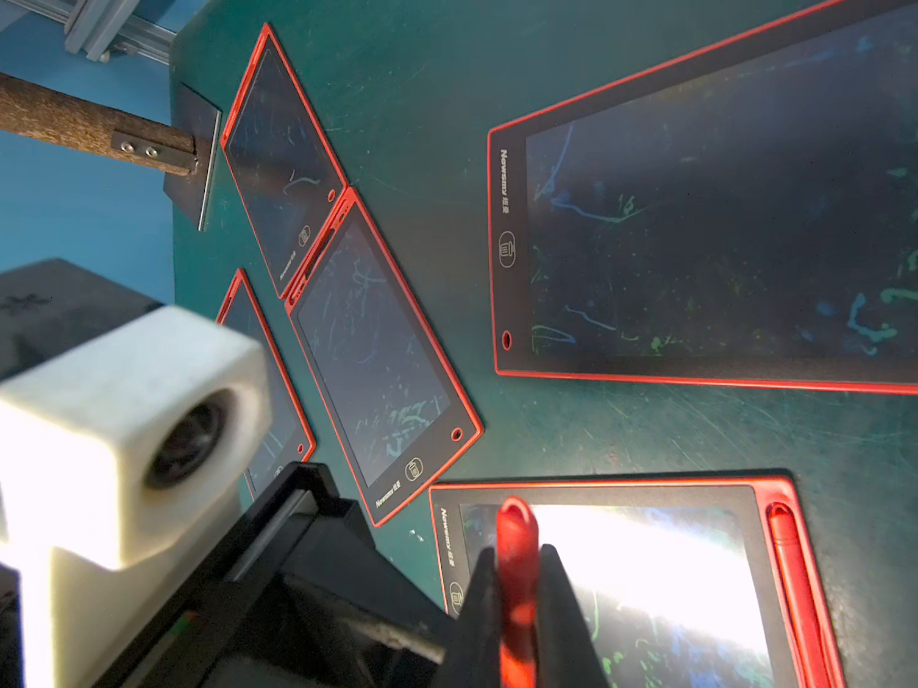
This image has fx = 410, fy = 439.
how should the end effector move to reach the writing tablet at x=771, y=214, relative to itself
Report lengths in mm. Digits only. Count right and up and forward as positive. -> [107, 56, 121]
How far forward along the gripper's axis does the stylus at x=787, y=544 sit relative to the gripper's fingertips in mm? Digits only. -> 61
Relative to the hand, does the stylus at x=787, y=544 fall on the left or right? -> right
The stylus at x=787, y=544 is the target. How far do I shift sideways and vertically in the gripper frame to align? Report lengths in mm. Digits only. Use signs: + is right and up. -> [114, -62]
